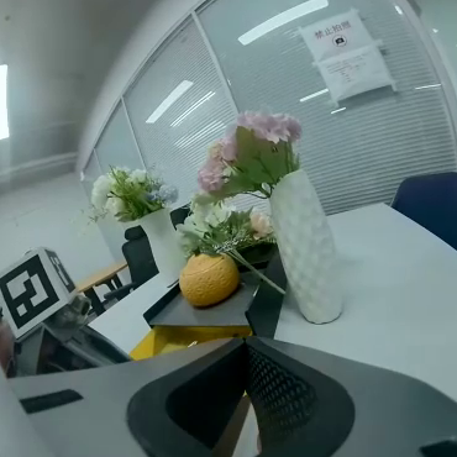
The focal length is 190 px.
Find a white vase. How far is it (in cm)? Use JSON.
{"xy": [305, 241], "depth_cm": 20.6}
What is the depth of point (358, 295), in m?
0.264
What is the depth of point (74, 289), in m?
0.170
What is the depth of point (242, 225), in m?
0.404
